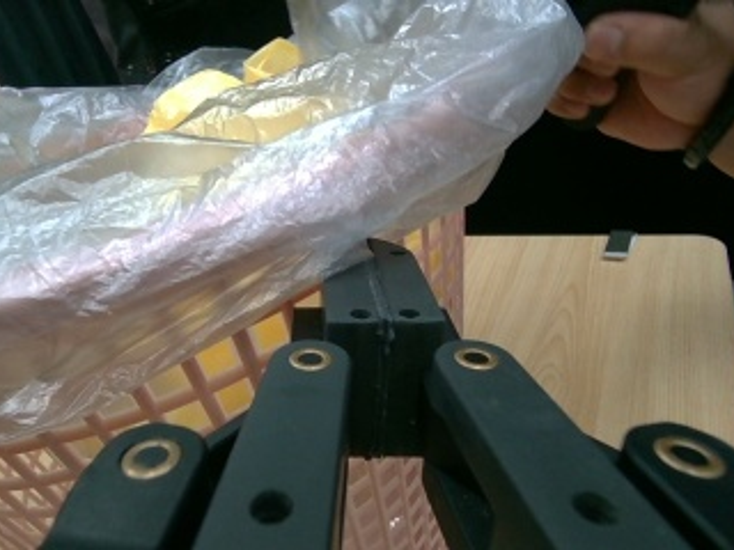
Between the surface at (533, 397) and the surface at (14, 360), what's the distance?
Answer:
approx. 0.089 metres
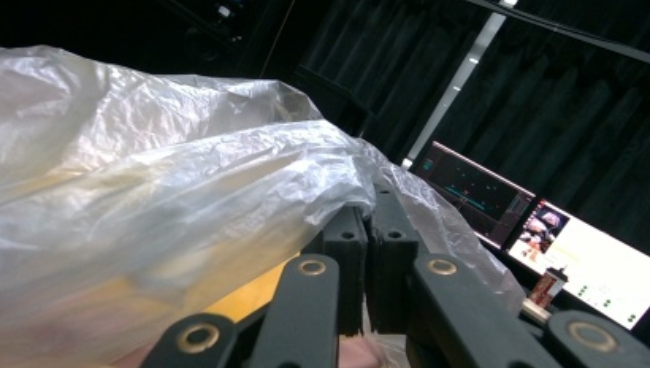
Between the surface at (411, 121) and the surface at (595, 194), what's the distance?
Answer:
approx. 1.008 metres
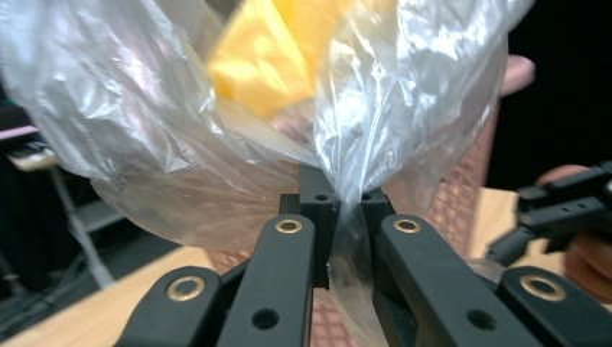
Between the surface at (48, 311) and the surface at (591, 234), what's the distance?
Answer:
approx. 1.996 metres
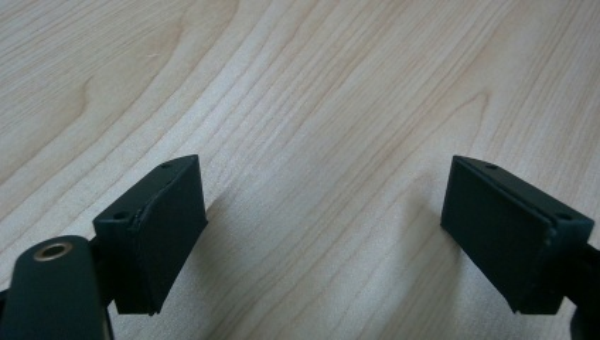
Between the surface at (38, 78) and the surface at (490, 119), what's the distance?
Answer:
approx. 0.195 metres
